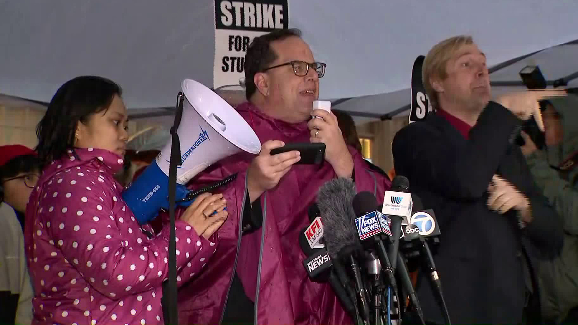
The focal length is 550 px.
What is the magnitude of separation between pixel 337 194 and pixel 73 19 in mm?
3854

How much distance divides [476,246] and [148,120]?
5.96 m

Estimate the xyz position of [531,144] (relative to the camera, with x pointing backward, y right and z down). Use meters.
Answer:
(-2.44, 1.08, -0.08)

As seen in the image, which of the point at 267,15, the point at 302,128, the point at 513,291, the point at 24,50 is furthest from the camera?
the point at 24,50

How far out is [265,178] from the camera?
1916 mm

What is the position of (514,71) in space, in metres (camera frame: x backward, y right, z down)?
(-5.79, 2.39, -0.96)

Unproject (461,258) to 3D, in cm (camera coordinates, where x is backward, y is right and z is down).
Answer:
(-193, 60, 34)

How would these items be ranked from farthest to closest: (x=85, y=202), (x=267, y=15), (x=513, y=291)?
(x=267, y=15)
(x=513, y=291)
(x=85, y=202)

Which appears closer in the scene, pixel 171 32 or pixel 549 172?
pixel 549 172

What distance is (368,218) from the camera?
4.75ft

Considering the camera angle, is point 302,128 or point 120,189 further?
point 302,128

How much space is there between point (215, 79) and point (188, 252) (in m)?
2.34

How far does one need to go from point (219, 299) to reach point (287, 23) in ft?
8.90

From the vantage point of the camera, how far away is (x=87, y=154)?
1813 millimetres

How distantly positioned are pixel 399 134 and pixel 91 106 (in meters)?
1.17

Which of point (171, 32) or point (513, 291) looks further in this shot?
point (171, 32)

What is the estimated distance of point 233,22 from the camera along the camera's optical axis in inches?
157

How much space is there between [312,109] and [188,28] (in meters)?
3.39

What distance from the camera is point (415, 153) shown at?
2070mm

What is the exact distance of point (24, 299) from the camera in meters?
3.59

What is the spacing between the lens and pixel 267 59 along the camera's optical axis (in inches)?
94.0

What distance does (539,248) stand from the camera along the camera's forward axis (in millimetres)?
2049

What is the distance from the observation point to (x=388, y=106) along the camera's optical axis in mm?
7195
